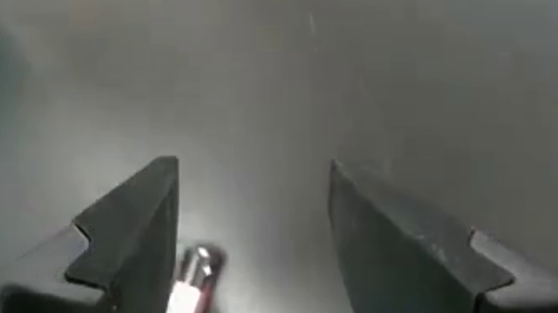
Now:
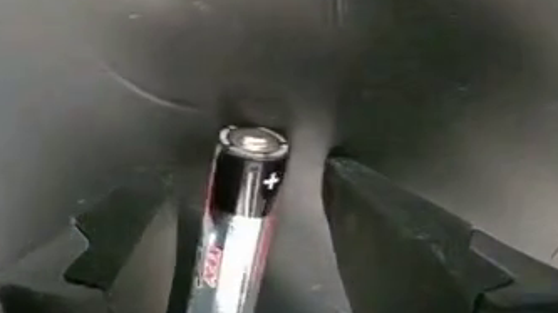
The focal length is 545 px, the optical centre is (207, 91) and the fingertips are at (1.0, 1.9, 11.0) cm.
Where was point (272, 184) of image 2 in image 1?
[208, 273]
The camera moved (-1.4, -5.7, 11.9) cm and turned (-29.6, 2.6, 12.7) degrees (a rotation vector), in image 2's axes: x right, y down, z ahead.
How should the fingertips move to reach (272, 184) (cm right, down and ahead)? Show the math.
Same point in image 1: (208, 273)
Lens distortion: small
With the camera's turn undone = (208, 273) rotated by (29.6, -2.6, -12.7) degrees = (191, -16)
Disparity in y = -16 - 184 = -200 px
Pixels from centre = -16 - 91 = -107 px
Depth = (focal length * move down - pixels from centre * move ahead) / disparity = (545 * (-5.7) - (-107) * 11.9) / (-200) = (-3106.5 - (-1273.3)) / (-200) = -1833.2 / (-200) = 9.2 cm
Right of the camera = (x - centre x) * depth / focal length = (272 - 207) * 9.2 / 545 = 1.1 cm
Down from the camera = (y - centre y) * depth / focal length = (184 - 91) * 9.2 / 545 = 1.6 cm
Offset = (right, down, depth) - fingertips = (1.1, 1.6, 9.2) - (1.0, 1.9, 11.0) = (0.1, -0.3, -1.8) cm
Would closing now pinch that exact spot? yes
